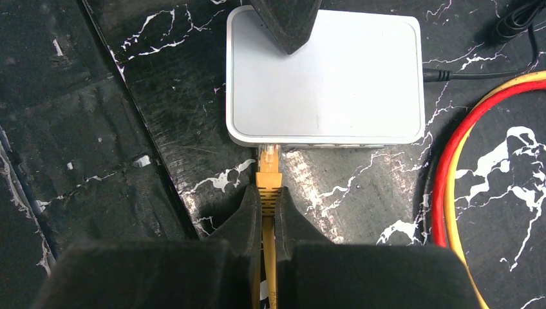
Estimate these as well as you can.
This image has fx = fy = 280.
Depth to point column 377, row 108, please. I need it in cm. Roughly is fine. about 14 cm
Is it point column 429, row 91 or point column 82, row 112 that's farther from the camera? point column 429, row 91
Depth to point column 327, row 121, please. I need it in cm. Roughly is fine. about 14 cm
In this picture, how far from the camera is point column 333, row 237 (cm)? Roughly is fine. about 16 cm
